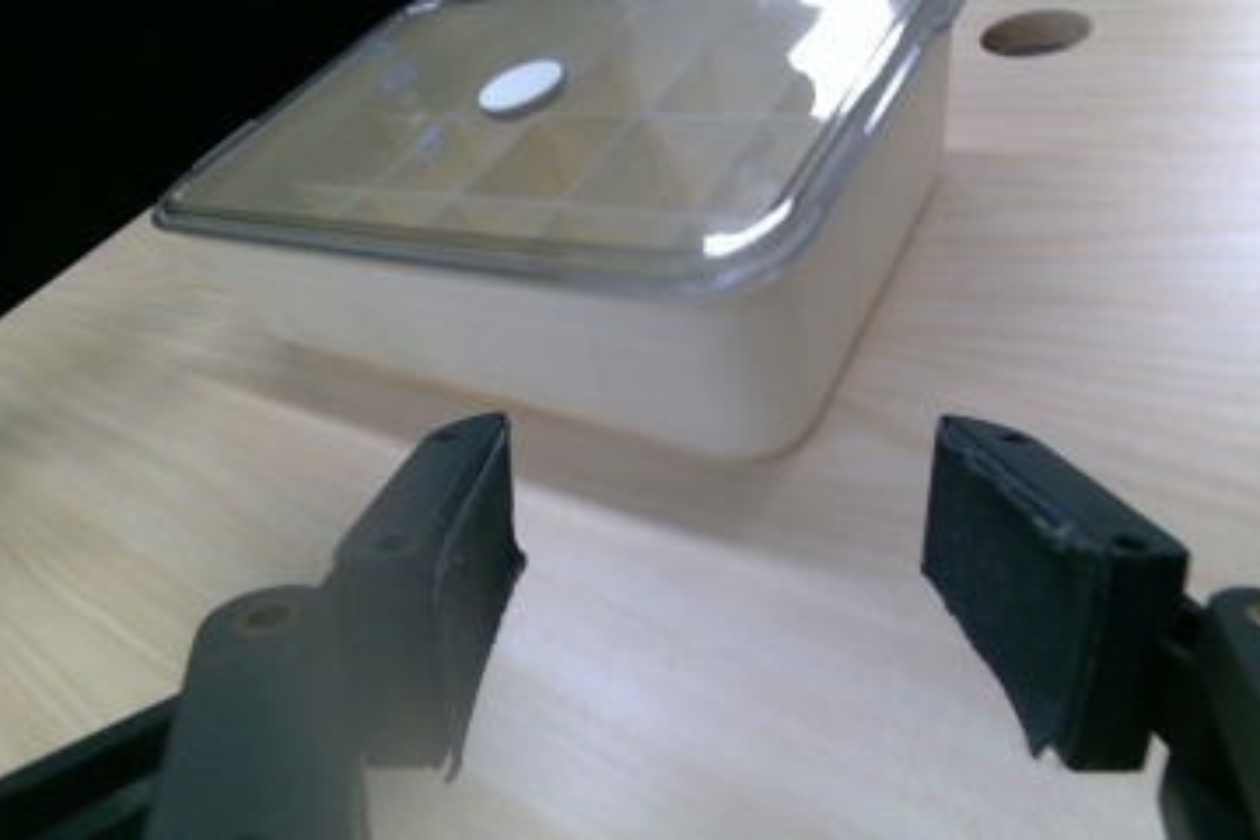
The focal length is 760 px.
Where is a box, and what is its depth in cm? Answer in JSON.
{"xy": [614, 351], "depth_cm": 22.3}
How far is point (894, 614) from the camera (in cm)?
19.9
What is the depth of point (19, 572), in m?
0.31
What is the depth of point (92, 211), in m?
0.67
